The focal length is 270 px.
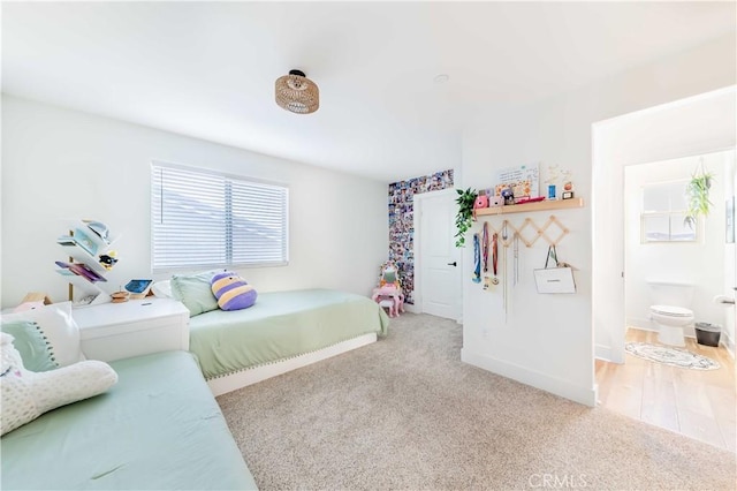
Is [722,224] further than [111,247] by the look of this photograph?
Yes

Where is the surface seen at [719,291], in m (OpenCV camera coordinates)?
(3.93, 0.51, 2.98)

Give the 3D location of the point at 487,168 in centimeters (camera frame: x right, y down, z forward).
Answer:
(113, -73, 252)

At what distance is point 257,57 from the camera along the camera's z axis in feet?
5.41

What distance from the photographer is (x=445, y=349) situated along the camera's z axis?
9.85 ft

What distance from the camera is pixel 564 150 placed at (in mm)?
2084

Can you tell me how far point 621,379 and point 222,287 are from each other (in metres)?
3.73

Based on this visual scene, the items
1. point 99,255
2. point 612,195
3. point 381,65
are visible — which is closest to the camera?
point 381,65

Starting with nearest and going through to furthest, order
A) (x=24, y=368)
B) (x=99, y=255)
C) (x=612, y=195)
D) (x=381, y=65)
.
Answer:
(x=24, y=368) < (x=381, y=65) < (x=99, y=255) < (x=612, y=195)

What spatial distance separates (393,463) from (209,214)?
3.02m

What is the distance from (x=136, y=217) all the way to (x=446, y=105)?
122 inches

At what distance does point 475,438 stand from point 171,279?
290cm

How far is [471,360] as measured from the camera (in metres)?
2.60

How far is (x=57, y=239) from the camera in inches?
88.7

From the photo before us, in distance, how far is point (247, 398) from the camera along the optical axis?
81.8 inches

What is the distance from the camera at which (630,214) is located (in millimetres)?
3547

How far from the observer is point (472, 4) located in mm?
1279

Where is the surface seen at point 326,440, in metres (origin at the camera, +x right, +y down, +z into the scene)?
(-0.26, 1.19, 1.62)

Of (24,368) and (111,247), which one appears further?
(111,247)

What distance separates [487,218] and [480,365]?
141cm

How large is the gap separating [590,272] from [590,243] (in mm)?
213

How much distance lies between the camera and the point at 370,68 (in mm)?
1756

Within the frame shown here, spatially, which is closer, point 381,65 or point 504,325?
point 381,65
